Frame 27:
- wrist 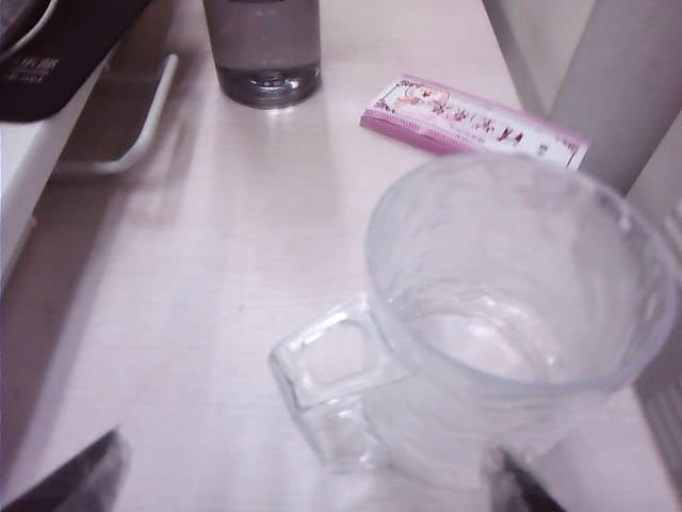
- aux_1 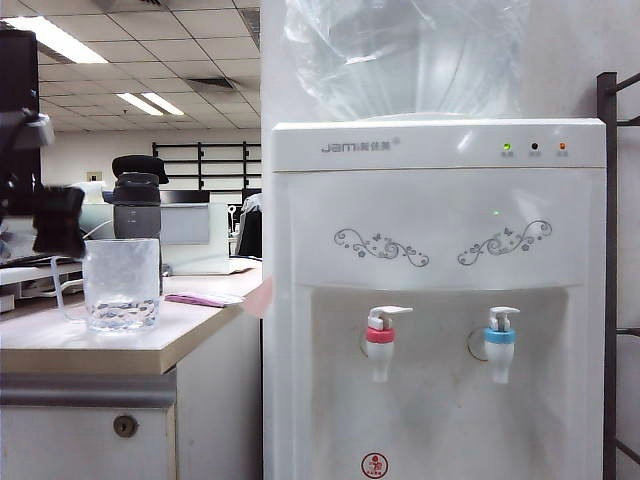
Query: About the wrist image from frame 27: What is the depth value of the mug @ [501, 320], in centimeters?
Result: About 20.7cm.
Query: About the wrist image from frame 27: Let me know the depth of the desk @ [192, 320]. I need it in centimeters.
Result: Maybe 21.4cm.
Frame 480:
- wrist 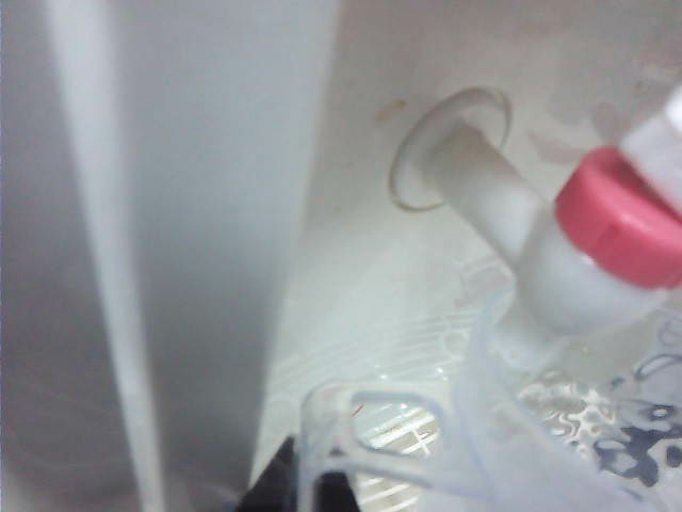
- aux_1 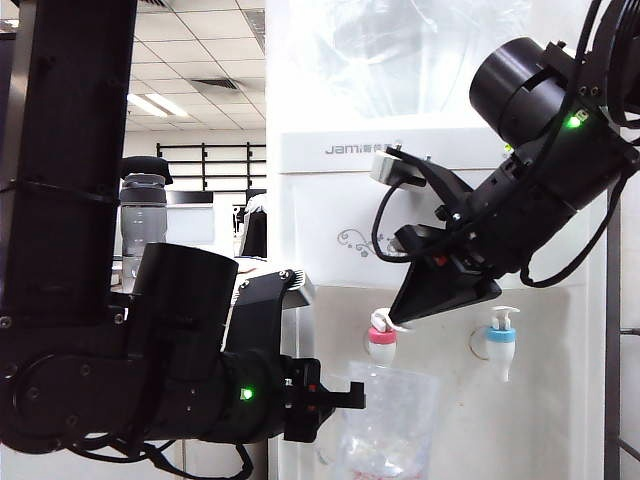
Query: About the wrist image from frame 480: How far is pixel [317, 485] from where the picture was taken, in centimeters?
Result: 8.2cm, roughly.
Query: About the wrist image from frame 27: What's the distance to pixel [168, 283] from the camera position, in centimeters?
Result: Pixel [168, 283] sits about 22.6cm away.
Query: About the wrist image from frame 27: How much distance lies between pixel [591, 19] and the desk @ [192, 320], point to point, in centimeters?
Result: Best guess: 29.5cm.
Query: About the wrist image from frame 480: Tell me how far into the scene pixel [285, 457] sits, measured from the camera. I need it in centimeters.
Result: Roughly 8.7cm.
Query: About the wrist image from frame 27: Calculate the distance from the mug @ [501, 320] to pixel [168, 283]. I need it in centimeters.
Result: About 15.1cm apart.
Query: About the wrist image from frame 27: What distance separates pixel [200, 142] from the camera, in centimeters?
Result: It's 29.1cm away.
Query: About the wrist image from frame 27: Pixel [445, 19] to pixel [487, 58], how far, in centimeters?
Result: Straight line: 6.0cm.
